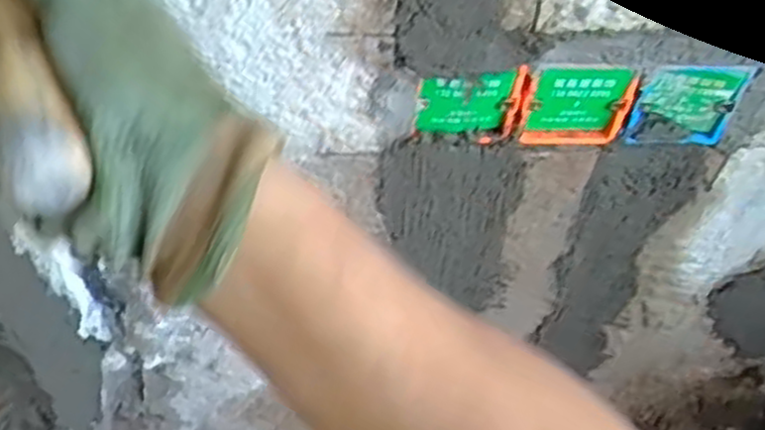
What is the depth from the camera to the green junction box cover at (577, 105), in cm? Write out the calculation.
Edge pixels: (520, 105), (632, 105)
Actual span parallel to the image plane ≈ 8.7 cm
Span in pixels = 632 - 520 = 112 px
Focal length ≈ 770 px
Distance from the camera = focal length * actual span / span in pixels = 770 * 8.7 / 112 = 59.8 cm
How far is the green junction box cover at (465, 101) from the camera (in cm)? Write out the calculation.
Edge pixels: (418, 96), (513, 86)
Actual span parallel to the image plane ≈ 7.3 cm
Span in pixels = sqrt((513 - 418)^2 + (96 - 86)^2) = 96 px
Distance from the camera = focal length * actual span / span in pixels = 770 * 7.3 / 96 = 58.6 cm
